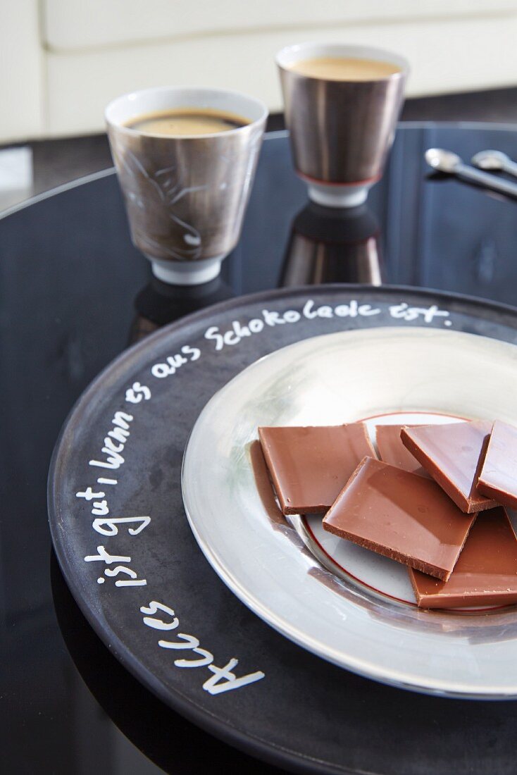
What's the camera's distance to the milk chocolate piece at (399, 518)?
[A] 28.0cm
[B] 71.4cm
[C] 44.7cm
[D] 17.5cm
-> C
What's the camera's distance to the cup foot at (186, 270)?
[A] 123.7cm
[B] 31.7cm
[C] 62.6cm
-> C
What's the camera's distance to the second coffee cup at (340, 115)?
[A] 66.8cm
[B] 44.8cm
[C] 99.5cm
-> A
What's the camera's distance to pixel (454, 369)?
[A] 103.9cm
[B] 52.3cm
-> B
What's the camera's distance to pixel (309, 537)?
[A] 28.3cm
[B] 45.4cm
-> B
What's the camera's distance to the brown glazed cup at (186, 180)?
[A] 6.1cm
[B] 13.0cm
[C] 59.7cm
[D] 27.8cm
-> C
